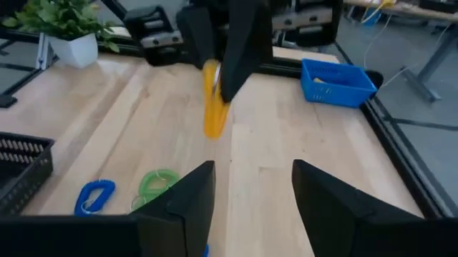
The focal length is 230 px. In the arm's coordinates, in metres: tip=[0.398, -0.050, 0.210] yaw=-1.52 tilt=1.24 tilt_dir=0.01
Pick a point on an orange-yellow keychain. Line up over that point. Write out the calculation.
Orange-yellow keychain: pixel (217, 107)
Where the gripper would land: below the picture
Gap right in the picture ~ -0.019 m
Gap up in the picture ~ 0.057 m
Picture right, in the arm's axes = (cos(yaw), sin(yaw)) = (cos(-1.52), sin(-1.52)) = (0.051, -0.999)
Picture up, in the arm's axes = (-sin(yaw), cos(yaw)) = (0.999, 0.051)
Move = gap right * picture right + gap up * picture up = -0.019 * (0.051, -0.999) + 0.057 * (0.999, 0.051) = (0.056, 0.022) m
Goal = tip + move = (0.398, -0.050) + (0.056, 0.022) = (0.454, -0.028) m
Length of the move = sqrt(0.056**2 + 0.022**2) = 0.060 m
Lined up before moving (within 0.02 m)? 0.060 >= 0.02, so no
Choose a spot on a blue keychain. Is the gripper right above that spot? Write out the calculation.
Blue keychain: pixel (104, 196)
Where the gripper would land: below the picture
Gap right in the picture ~ -0.156 m
Gap up in the picture ~ 0.104 m
Picture right, in the arm's axes = (cos(yaw), sin(yaw)) = (cos(-1.52), sin(-1.52)) = (0.051, -0.999)
Picture up, in the arm's axes = (-sin(yaw), cos(yaw)) = (0.999, 0.051)
Move = gap right * picture right + gap up * picture up = -0.156 * (0.051, -0.999) + 0.104 * (0.999, 0.051) = (0.096, 0.161) m
Goal = tip + move = (0.398, -0.050) + (0.096, 0.161) = (0.494, 0.111) m
Length of the move = sqrt(0.096**2 + 0.161**2) = 0.187 m
Lined up (within 0.02 m)? 0.187 >= 0.02, so no
